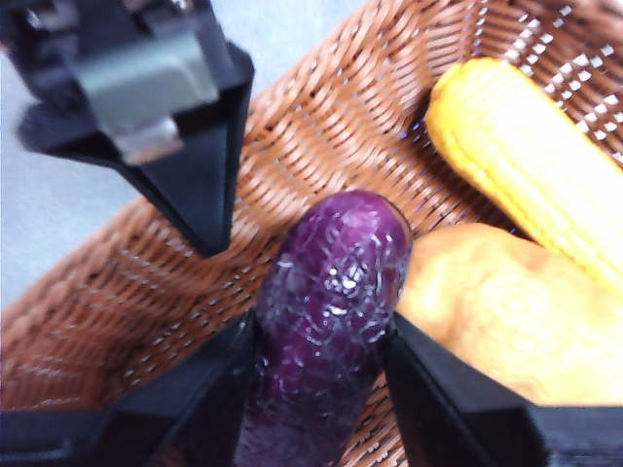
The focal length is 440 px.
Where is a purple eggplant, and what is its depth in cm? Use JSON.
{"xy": [332, 286], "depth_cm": 9.8}
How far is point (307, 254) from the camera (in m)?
0.101
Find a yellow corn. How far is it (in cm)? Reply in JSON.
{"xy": [537, 189], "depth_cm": 17.7}
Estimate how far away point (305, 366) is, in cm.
10.4
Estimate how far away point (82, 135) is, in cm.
11.0
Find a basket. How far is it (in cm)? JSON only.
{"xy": [132, 301], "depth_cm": 18.9}
